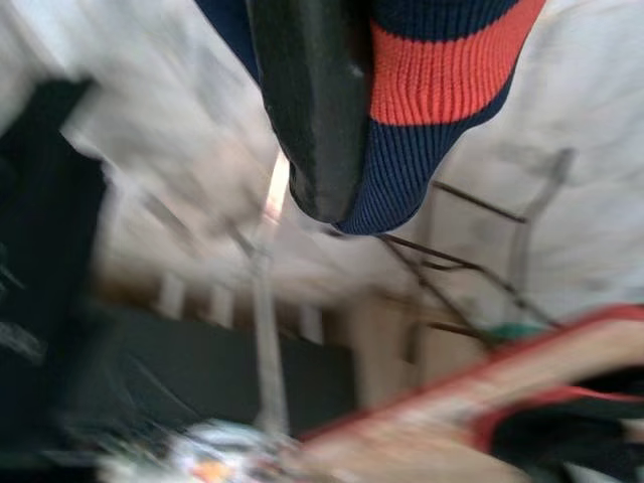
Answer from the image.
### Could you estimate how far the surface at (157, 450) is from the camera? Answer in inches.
42.4 in

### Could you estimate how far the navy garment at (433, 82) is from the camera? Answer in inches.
2.6 in

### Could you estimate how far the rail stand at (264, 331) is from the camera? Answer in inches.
34.2 in

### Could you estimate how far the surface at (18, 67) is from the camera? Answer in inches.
32.4 in

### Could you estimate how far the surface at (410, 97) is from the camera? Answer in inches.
2.7 in

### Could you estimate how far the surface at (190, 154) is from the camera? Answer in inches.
39.1 in

